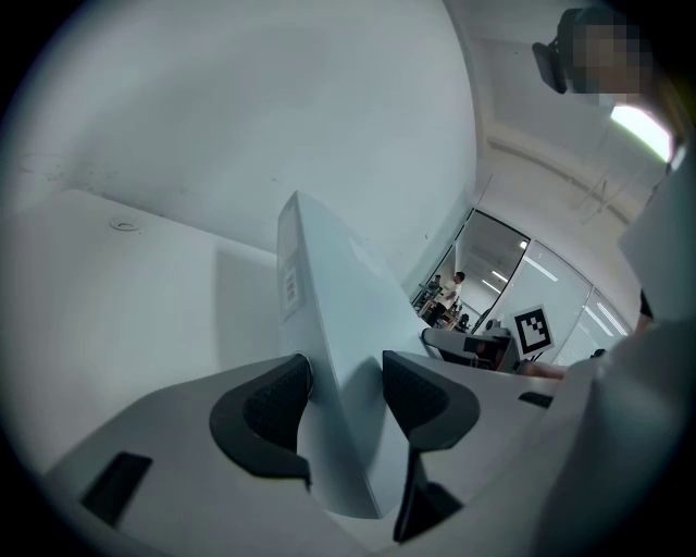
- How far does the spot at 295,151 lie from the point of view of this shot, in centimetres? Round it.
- 39 cm
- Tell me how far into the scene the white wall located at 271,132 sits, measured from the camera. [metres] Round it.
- 0.32 m
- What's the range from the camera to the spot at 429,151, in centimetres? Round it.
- 72 cm
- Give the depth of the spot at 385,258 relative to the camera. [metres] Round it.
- 1.06 m
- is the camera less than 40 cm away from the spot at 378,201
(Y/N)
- N
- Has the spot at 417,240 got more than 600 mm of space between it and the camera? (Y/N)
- Y
